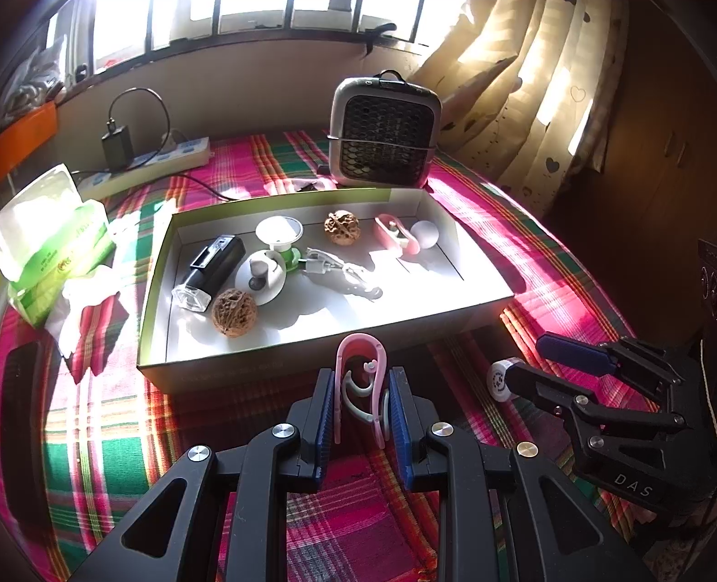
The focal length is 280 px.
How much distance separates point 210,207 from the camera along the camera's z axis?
0.671ft

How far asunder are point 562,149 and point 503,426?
2.794 ft

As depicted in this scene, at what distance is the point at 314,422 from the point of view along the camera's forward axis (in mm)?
80

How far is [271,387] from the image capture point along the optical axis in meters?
0.15

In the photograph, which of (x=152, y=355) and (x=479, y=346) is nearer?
(x=152, y=355)

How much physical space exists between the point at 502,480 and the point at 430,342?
128 millimetres

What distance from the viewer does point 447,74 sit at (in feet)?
1.50

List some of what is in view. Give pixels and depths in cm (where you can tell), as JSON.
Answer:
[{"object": "grey inner hook", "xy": [365, 391], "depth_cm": 11.3}, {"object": "tissue pack", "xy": [50, 236]}, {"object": "open cardboard box", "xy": [269, 373], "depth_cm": 14.5}, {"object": "grey heater", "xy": [384, 131], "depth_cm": 25.8}, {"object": "jar", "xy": [500, 380]}]

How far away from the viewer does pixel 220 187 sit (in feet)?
0.96

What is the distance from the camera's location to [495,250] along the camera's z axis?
276 millimetres

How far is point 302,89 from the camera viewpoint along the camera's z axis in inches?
17.79

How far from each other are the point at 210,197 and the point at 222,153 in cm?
15.8

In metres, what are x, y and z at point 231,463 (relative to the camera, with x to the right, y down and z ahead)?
(-0.037, 0.049, 0.064)

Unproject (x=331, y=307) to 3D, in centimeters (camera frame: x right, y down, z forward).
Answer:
(-1.9, 1.1, 19.3)

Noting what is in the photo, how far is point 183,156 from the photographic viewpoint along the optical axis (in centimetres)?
31.3

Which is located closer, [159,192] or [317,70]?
[159,192]

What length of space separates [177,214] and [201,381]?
0.15 metres

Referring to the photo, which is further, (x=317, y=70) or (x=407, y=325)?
(x=317, y=70)
